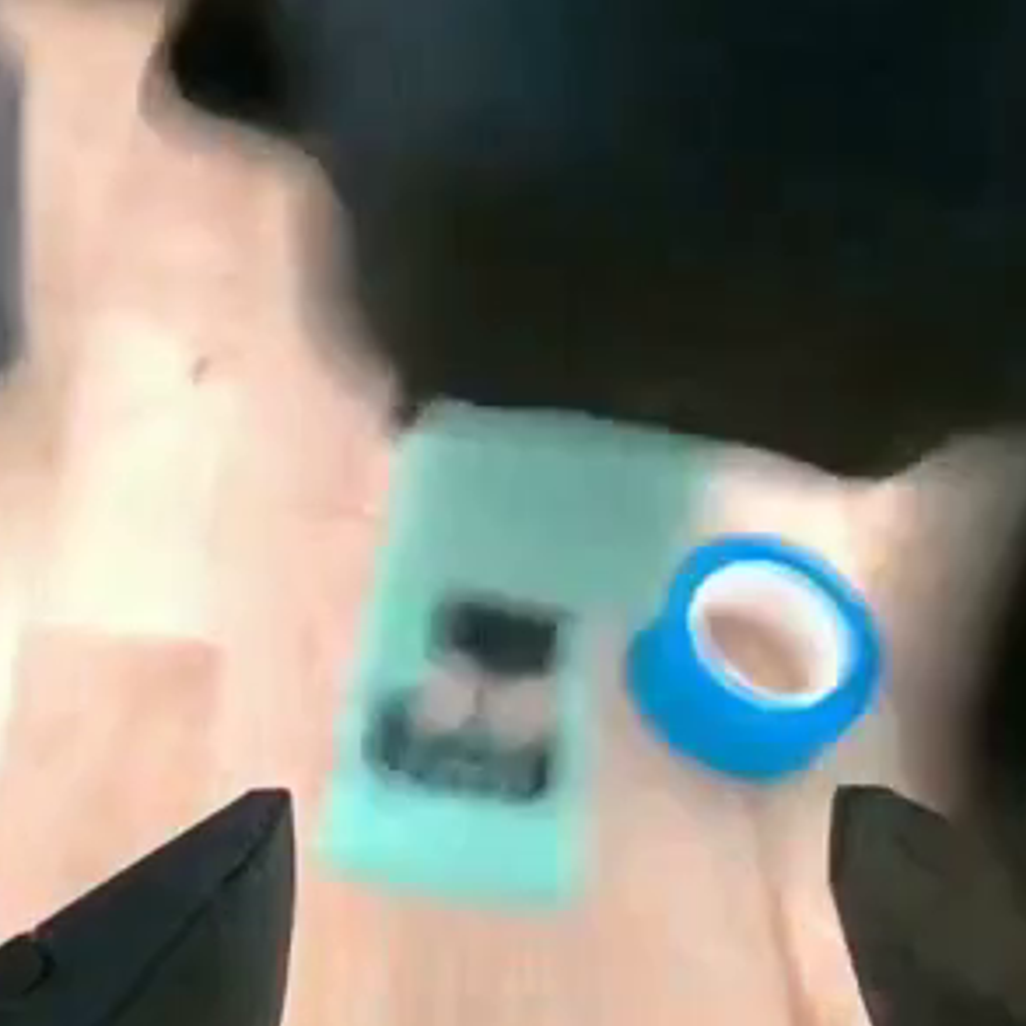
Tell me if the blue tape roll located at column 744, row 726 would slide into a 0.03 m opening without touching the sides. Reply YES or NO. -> NO
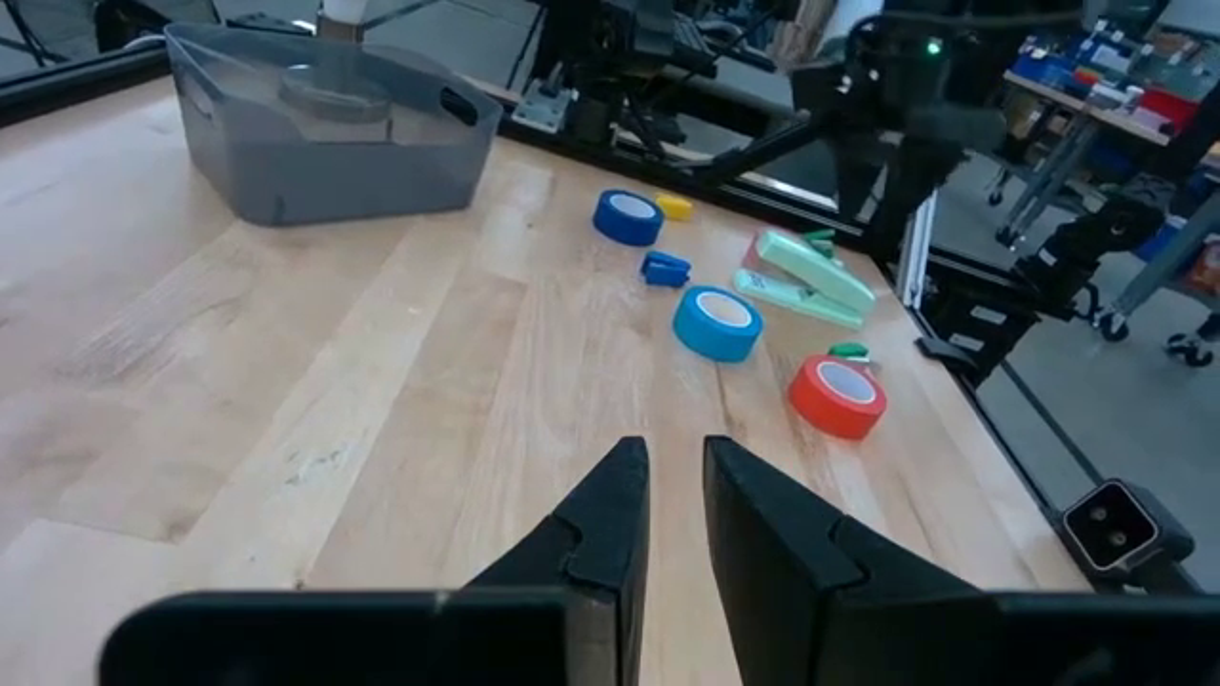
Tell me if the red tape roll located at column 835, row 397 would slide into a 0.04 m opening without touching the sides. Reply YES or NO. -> NO
